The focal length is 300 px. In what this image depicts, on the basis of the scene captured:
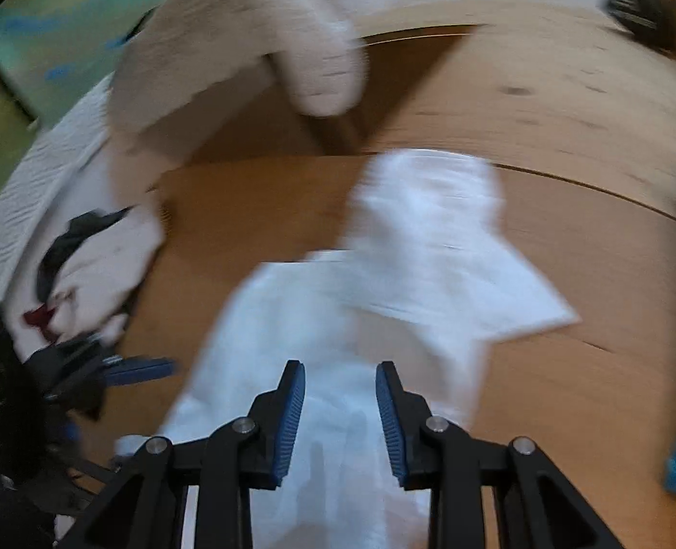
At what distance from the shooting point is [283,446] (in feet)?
0.254

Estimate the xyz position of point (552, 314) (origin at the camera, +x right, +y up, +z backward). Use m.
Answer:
(0.134, -0.023, -0.149)

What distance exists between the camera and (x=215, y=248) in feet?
1.102

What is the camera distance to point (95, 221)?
44.0cm

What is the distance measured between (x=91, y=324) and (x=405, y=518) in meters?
0.433

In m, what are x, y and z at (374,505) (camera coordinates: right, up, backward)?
(0.020, -0.123, -0.122)

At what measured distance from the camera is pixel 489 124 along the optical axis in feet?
0.867

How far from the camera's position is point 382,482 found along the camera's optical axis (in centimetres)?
12.8

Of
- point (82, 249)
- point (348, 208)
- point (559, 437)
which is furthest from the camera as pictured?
point (82, 249)

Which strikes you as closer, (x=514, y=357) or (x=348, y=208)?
(x=514, y=357)

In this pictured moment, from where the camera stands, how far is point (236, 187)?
0.402 meters

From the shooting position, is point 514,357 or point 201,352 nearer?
point 514,357

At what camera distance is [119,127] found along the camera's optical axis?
0.475 metres

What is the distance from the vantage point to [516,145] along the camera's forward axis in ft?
0.763

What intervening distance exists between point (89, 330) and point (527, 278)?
0.503m

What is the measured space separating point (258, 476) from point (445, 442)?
0.051 metres

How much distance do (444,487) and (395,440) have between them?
2.7 centimetres

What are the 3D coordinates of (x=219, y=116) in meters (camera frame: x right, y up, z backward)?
(-0.370, 0.503, -0.792)

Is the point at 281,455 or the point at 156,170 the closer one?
the point at 281,455

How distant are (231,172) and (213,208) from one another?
8.4cm

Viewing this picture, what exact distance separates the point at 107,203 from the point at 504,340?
0.912 metres

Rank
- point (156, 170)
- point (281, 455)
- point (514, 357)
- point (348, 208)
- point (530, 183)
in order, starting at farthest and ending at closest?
point (156, 170) > point (348, 208) > point (530, 183) > point (514, 357) > point (281, 455)

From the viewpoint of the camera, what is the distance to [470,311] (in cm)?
16.6
